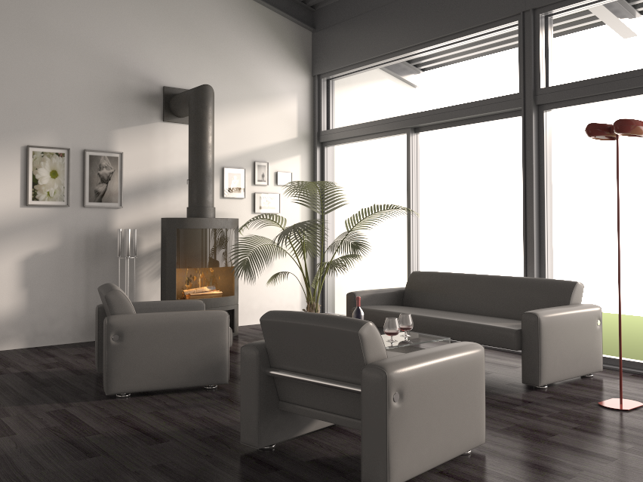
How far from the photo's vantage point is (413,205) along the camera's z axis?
23.7 ft

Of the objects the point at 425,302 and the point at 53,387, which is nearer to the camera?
the point at 53,387

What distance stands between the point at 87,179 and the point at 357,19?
11.6 ft

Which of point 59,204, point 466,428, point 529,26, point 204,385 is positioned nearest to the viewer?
point 466,428

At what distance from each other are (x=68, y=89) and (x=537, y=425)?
5318mm

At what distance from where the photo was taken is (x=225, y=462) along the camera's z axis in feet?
10.7

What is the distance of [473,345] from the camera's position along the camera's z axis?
334 centimetres

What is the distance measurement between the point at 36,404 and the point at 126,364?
0.59m

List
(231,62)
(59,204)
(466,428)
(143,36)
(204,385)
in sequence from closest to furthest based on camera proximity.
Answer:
1. (466,428)
2. (204,385)
3. (59,204)
4. (143,36)
5. (231,62)

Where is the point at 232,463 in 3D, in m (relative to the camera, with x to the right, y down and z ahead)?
(-0.42, 1.06, 3.24)

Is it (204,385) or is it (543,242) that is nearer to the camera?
(204,385)

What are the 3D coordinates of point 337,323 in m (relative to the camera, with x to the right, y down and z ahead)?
(0.07, 0.37, 2.99)

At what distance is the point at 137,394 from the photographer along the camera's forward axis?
4.61 m

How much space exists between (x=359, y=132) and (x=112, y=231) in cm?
297

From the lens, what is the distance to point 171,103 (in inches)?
283

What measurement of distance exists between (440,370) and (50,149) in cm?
491

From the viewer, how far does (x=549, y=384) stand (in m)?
4.82

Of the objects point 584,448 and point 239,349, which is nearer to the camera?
point 584,448

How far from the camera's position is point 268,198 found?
8.04m

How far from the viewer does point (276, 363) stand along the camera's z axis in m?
3.35

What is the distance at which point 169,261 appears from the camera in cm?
665

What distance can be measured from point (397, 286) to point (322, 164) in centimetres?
213

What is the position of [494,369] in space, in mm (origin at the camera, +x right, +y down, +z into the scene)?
(1372, 1020, 5322)
